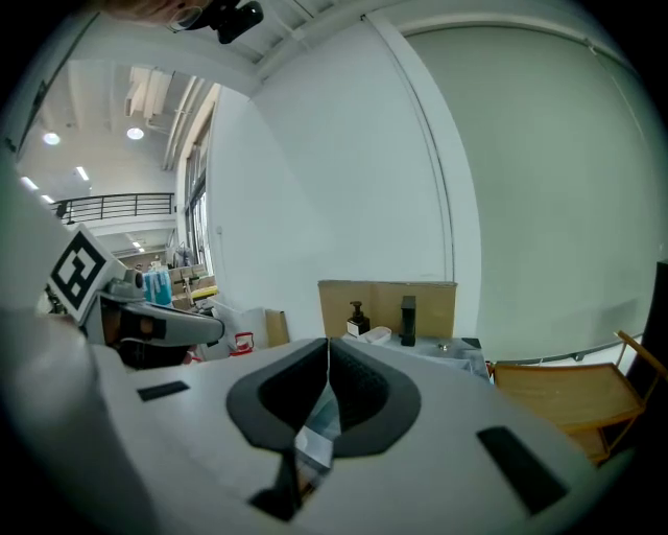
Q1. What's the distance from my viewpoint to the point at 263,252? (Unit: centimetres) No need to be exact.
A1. I'd say 103 cm.

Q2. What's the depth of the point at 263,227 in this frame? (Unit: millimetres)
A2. 993 mm from the camera.

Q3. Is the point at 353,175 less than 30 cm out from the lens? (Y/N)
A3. N

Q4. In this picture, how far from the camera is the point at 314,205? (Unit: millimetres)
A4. Somewhere near 746 mm.

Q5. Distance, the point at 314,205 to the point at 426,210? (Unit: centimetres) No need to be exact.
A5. About 50 cm.

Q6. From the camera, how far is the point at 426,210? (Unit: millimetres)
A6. Maybe 497 mm.

